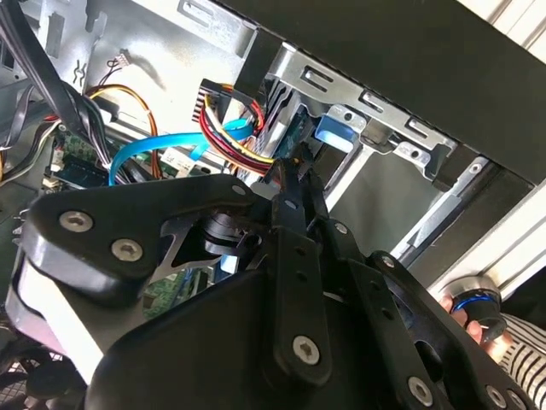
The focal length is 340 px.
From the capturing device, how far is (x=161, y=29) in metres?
0.267

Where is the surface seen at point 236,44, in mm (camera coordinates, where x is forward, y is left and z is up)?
(118, 12, 56)

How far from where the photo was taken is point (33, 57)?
15.9 centimetres

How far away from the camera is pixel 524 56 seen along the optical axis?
0.383 feet

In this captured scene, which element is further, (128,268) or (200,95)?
(200,95)

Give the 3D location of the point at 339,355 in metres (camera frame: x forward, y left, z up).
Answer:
(0.073, -0.015, -0.033)

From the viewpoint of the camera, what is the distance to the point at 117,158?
180mm

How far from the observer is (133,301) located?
0.226ft

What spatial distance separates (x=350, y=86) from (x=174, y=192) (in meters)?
0.076

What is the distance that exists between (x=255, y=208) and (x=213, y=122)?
0.062 m

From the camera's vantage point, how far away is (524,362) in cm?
61.1

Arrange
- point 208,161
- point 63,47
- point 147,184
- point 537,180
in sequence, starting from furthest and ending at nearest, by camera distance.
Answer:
point 208,161
point 63,47
point 537,180
point 147,184

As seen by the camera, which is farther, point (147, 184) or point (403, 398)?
point (147, 184)

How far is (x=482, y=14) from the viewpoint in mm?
270

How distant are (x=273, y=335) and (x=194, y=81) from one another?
0.879 feet

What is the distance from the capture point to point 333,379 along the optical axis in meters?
0.067

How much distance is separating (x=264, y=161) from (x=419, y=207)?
9.8 cm

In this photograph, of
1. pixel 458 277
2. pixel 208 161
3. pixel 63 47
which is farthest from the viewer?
pixel 458 277

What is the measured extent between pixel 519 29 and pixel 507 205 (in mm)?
217

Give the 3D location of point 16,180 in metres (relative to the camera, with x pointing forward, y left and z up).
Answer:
(0.327, 0.249, 0.022)

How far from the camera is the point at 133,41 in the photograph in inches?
10.69

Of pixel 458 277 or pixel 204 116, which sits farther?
pixel 458 277

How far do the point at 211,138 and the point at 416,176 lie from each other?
0.417 ft
